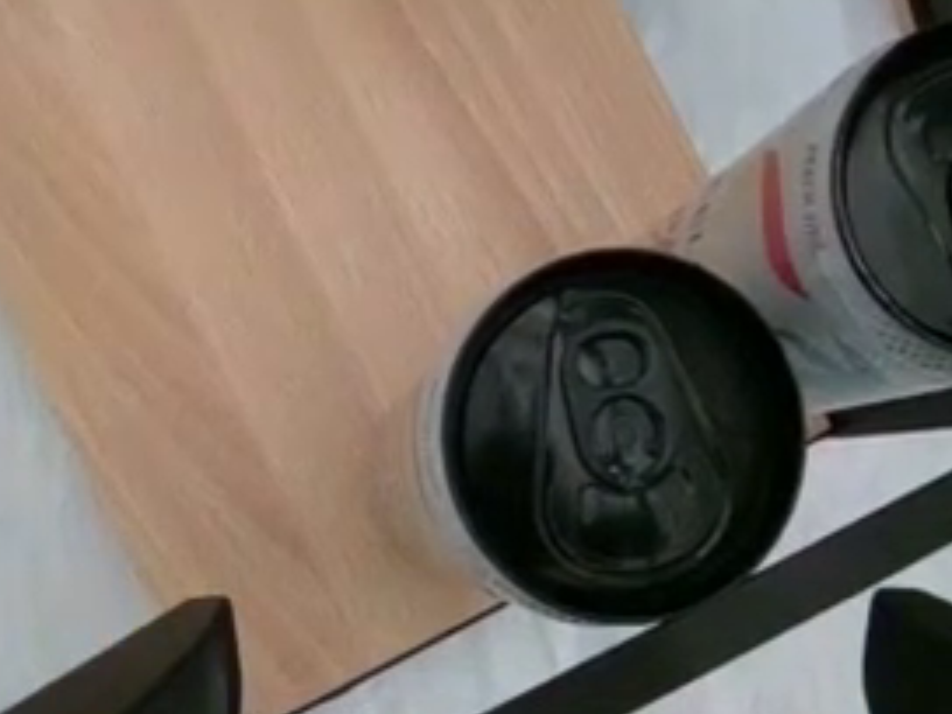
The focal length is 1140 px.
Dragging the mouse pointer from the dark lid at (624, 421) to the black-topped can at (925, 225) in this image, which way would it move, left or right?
right
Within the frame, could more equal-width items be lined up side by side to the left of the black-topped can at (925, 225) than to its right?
yes
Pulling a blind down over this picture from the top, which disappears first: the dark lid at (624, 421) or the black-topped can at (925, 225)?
the black-topped can
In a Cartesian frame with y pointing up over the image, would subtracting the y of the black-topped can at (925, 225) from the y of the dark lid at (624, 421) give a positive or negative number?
negative
